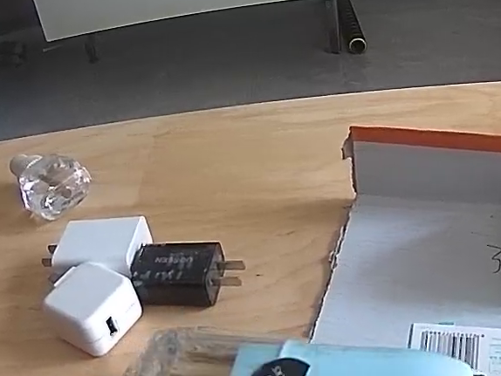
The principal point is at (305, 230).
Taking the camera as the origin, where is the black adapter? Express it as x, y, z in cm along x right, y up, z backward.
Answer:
(-6.7, -1.8, -34.6)
